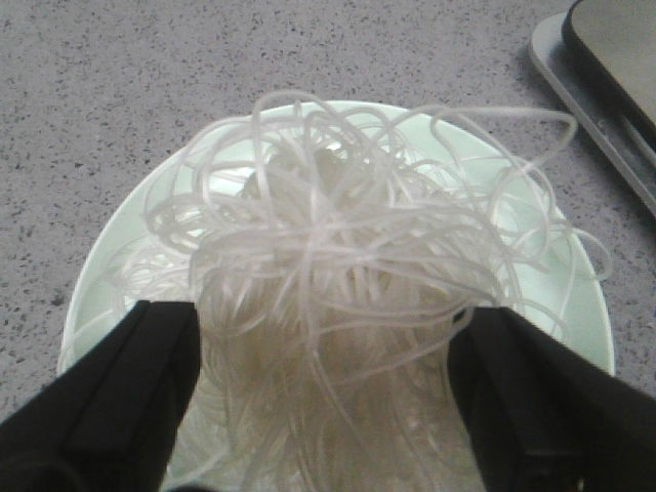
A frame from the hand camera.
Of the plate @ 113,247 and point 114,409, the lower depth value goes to point 114,409.
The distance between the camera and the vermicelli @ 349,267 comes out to 0.120 m.
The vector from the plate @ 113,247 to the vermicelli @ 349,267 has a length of 0.109 m.
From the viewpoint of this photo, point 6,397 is 0.181 m away.
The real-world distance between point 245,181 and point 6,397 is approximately 0.120 m.
